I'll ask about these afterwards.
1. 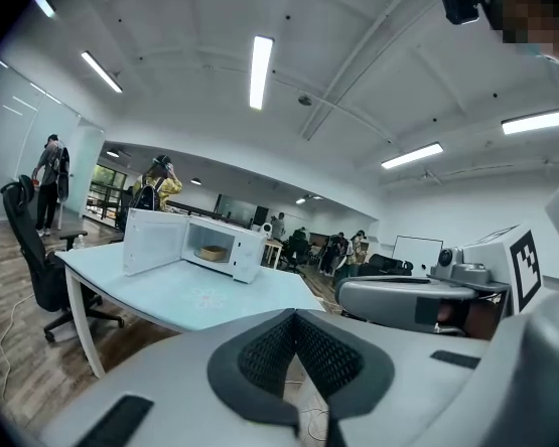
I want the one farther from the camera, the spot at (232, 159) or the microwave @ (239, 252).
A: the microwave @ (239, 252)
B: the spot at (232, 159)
B
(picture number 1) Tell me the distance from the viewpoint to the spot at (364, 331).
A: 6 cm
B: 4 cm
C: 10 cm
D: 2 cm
A
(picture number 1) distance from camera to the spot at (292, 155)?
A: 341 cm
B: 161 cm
A
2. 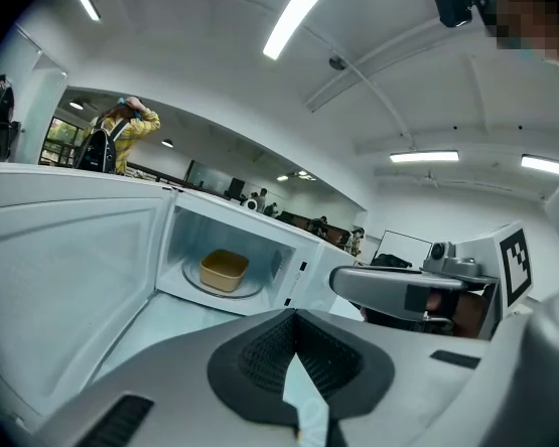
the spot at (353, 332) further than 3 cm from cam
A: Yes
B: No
A
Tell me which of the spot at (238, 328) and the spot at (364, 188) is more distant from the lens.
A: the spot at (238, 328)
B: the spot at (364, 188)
B
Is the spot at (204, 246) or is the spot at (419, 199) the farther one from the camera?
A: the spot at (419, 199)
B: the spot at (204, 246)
A
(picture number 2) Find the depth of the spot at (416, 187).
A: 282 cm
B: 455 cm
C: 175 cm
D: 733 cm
A
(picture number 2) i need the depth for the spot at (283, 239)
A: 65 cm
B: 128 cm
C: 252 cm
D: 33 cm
D
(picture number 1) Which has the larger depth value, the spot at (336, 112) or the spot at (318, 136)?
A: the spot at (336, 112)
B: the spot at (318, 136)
B
